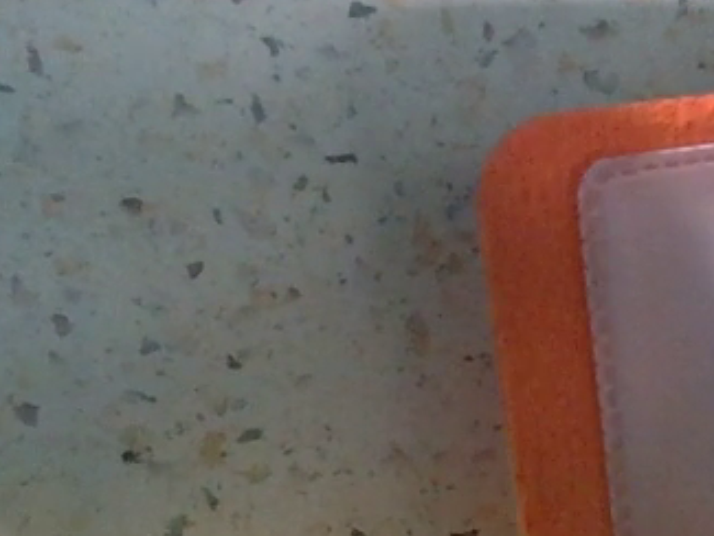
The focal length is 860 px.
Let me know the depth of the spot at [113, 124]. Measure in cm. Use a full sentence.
The spot at [113, 124] lies at roughly 9.0 cm from the camera.
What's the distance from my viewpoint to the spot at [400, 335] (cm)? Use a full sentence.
The spot at [400, 335] has a depth from the camera of 9.3 cm.
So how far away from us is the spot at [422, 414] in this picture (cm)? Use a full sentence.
The spot at [422, 414] is at a depth of 9.4 cm.
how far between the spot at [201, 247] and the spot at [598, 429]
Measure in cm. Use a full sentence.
As the crow flies, the spot at [201, 247] to the spot at [598, 429] is 4.6 cm.
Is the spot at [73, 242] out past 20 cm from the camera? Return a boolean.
false
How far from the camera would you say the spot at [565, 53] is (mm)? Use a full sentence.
From where the picture was taken, the spot at [565, 53] is about 93 mm away.
